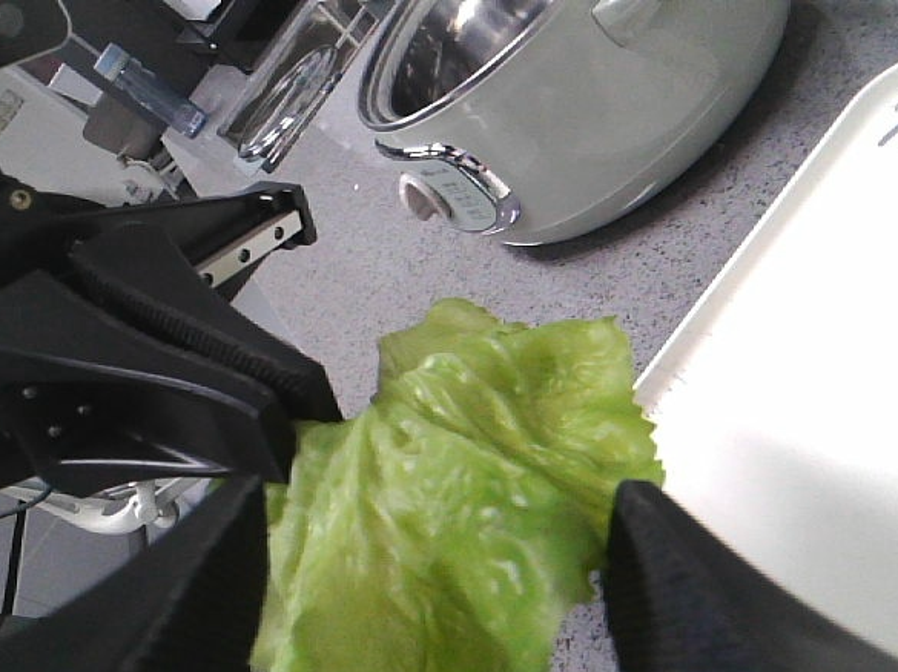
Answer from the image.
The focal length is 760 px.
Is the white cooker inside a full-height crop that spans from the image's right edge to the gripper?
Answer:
Yes.
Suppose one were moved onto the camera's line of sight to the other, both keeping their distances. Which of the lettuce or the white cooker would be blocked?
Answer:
The white cooker.
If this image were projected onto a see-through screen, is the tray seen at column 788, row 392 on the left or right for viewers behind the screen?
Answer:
Left.
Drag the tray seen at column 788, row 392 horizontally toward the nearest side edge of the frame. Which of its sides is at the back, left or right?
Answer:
Left.
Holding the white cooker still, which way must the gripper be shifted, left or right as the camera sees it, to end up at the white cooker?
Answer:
Right.
